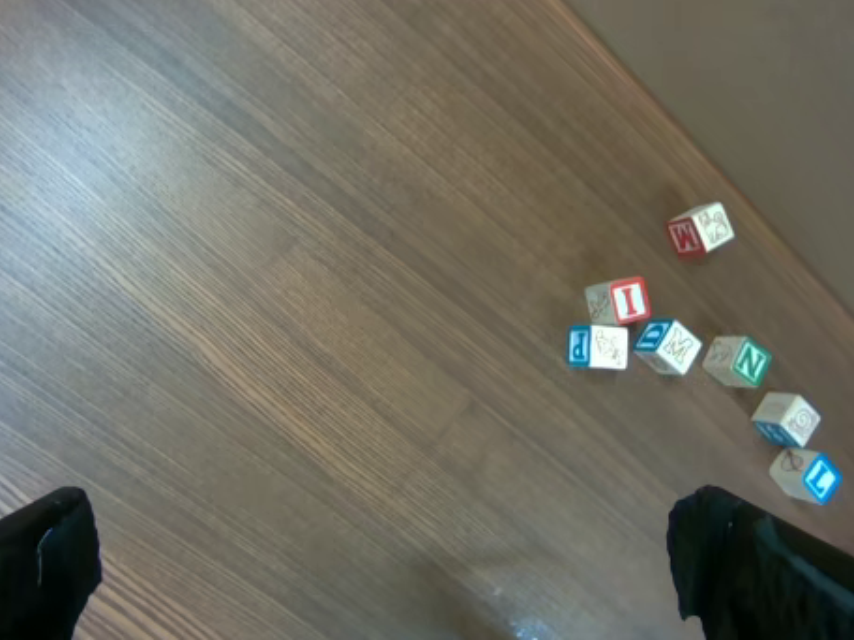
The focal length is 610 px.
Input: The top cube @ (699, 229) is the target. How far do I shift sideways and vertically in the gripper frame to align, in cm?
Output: Right by 23.0 cm and down by 7.8 cm
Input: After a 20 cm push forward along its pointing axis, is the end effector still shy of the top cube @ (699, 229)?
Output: Yes
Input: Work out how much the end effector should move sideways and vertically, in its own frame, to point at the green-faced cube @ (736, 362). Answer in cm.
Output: Right by 26.0 cm and down by 17.0 cm
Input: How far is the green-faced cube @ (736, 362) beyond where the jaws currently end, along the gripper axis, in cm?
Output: Around 32.5 cm
